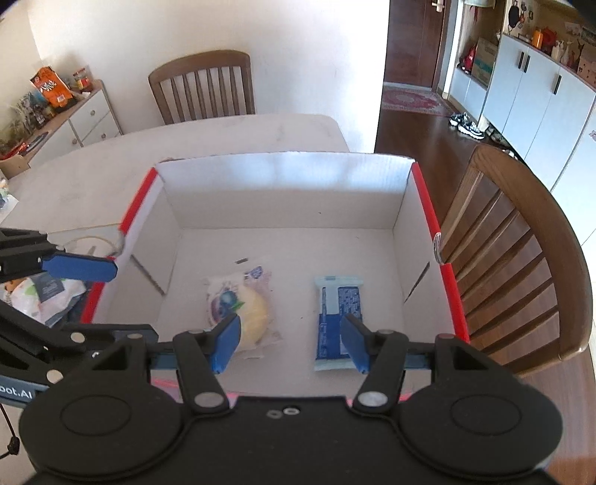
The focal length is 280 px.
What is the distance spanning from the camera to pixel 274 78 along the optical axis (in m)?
1.016

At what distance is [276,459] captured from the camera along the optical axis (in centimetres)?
3.9

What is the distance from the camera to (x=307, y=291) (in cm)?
29.3

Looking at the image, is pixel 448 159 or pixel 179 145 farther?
pixel 448 159

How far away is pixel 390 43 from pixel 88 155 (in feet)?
9.185

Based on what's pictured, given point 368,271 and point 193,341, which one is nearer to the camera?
point 193,341

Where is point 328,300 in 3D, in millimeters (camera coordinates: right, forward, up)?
(34, 268, -45)

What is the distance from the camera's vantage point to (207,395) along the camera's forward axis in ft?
0.185

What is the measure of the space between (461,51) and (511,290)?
2.707 m

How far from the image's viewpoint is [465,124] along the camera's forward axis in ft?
6.016

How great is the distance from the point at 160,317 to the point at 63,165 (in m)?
0.612

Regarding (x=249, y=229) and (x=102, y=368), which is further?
(x=249, y=229)

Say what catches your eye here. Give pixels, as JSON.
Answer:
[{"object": "blue wafer packet", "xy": [337, 317]}]

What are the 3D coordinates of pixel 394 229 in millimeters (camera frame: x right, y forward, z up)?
(123, 320, 30)

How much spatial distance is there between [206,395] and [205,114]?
4.303ft

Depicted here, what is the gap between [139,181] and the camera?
0.431 meters

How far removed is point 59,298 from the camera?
0.881 feet

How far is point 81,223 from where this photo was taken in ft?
1.265
